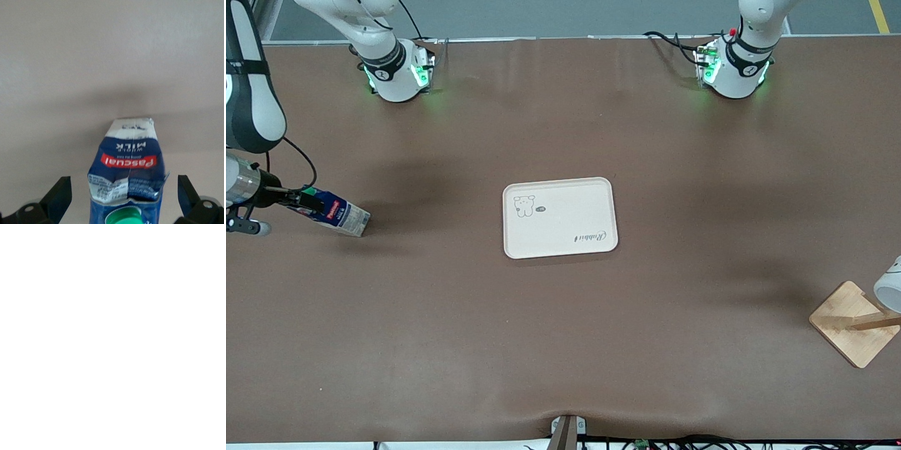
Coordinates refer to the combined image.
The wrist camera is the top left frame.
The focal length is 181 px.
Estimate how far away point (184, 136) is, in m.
0.340
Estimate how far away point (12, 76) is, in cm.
31.8
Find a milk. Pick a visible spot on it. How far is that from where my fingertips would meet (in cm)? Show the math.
Where the fingertips would meet: at (124, 178), depth ≈ 16.4 cm
Milk: at (128, 170), depth ≈ 15.6 cm
Ahead = object depth - fingertip depth = 15.6 - 16.4 = -0.8 cm
Right of the fingertips ≈ 0.4 cm
Down from the fingertips ≈ -1.0 cm
Straight-line distance = sqrt(ahead^2 + right^2 + down^2) = sqrt((-0.8)^2 + 0.4^2 + (-1.0)^2) = 1.3 cm
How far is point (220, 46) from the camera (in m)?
0.296
